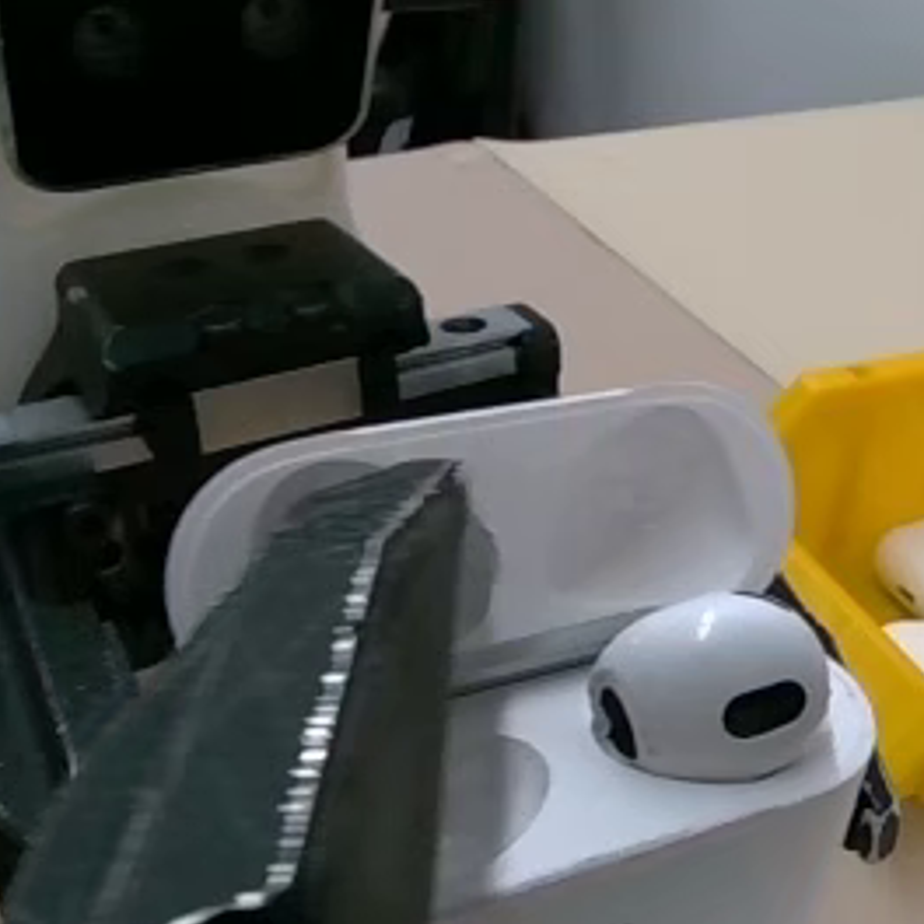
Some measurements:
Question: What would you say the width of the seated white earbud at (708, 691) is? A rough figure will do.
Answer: I'd put it at 2 cm.

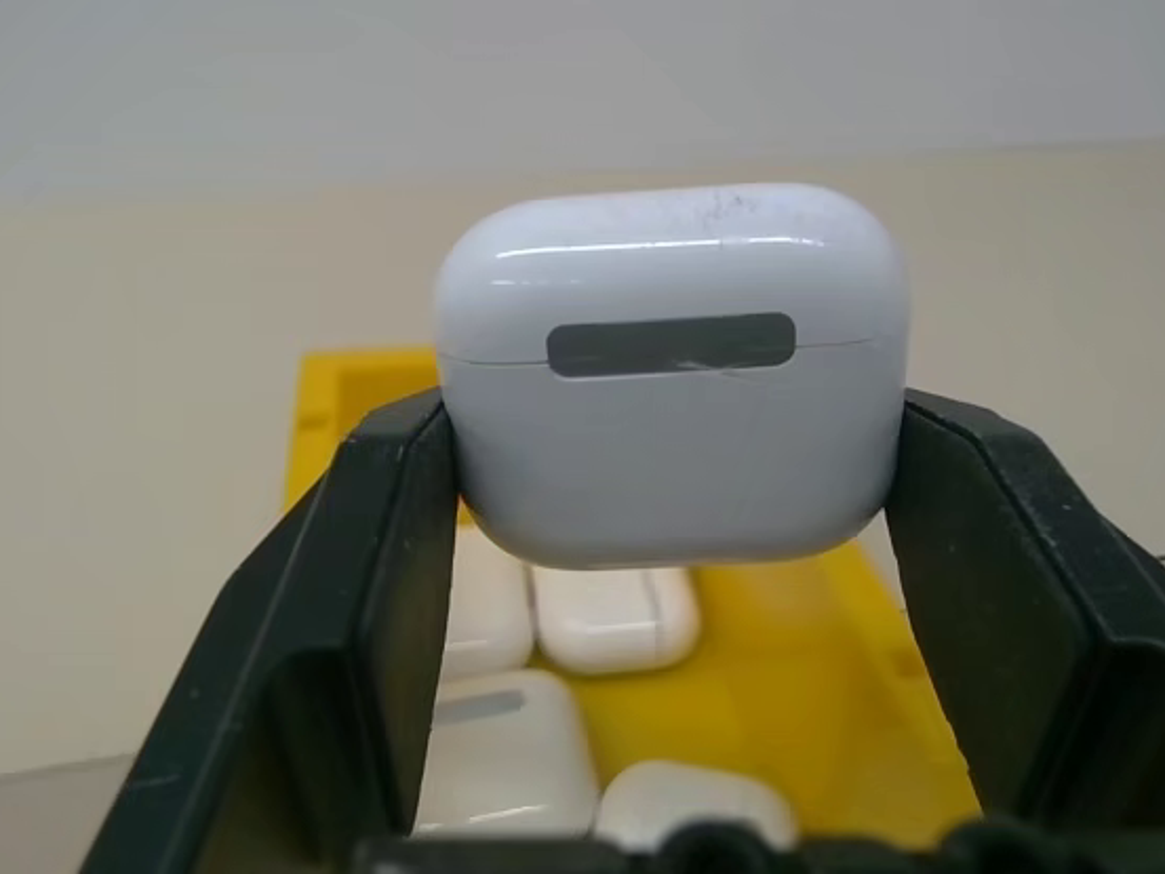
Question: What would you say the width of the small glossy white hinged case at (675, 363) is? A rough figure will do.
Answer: I'd put it at 5 cm.

